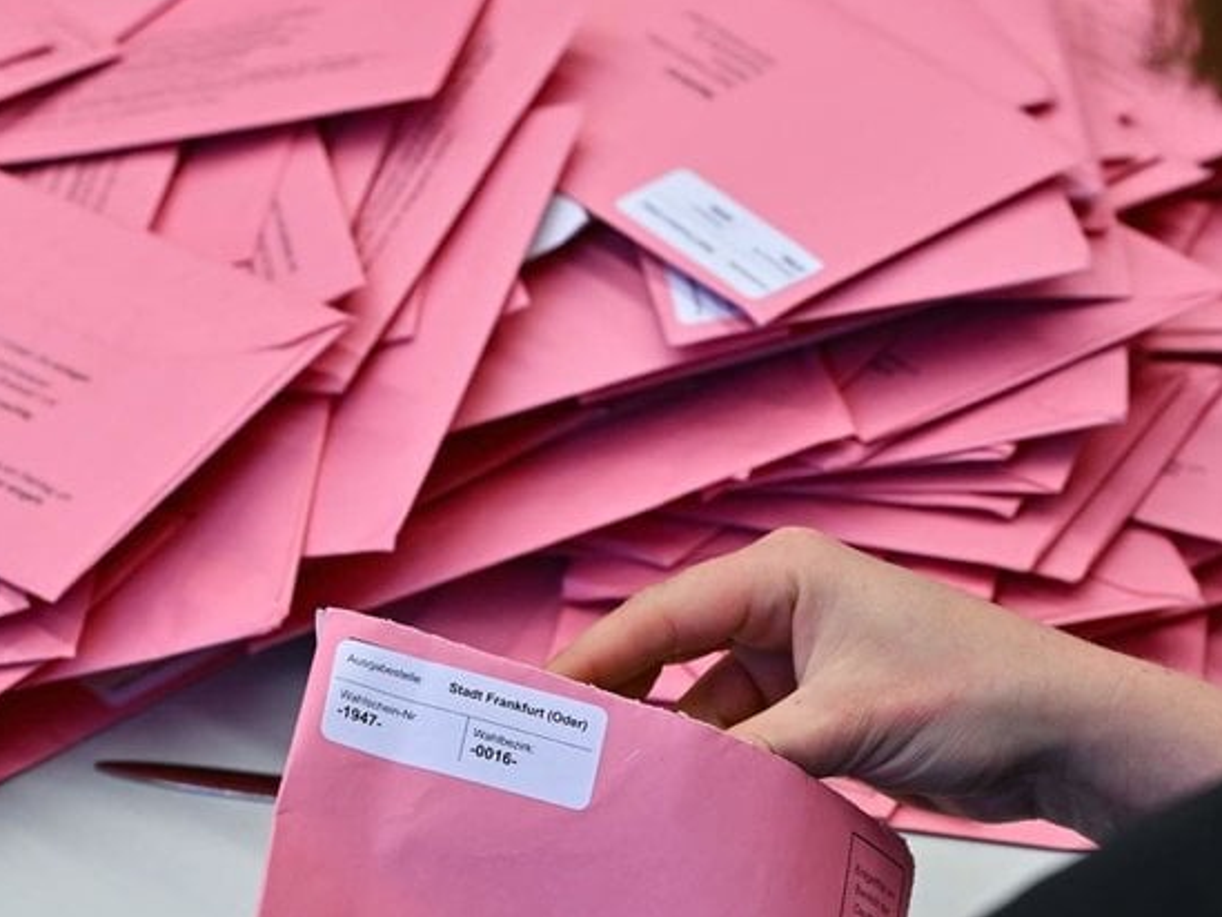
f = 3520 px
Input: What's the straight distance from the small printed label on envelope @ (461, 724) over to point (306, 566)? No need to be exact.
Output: 29 centimetres
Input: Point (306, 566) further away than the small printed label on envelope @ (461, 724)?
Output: Yes
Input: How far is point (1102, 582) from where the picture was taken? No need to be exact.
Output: 145 centimetres
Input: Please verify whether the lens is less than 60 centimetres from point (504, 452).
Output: No
